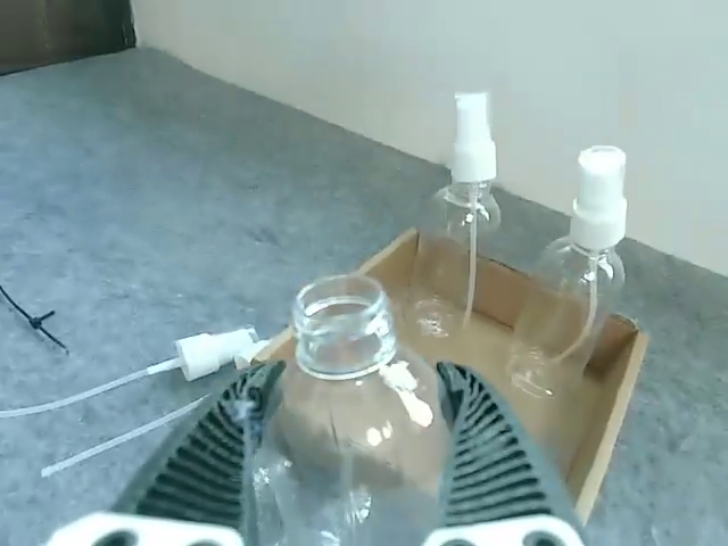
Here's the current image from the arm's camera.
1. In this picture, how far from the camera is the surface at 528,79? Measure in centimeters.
roughly 42.3 centimeters
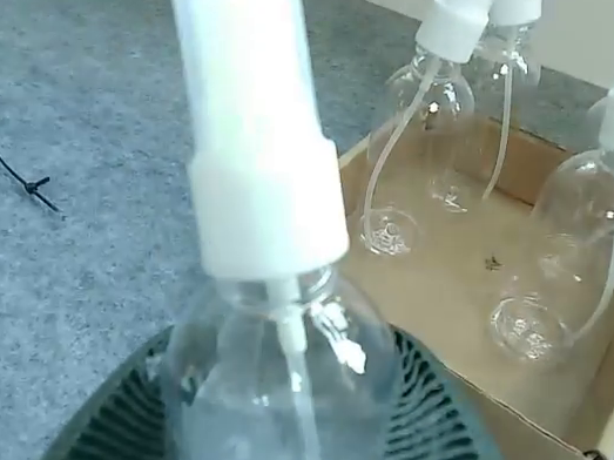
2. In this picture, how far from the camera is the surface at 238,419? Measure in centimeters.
roughly 9.4 centimeters
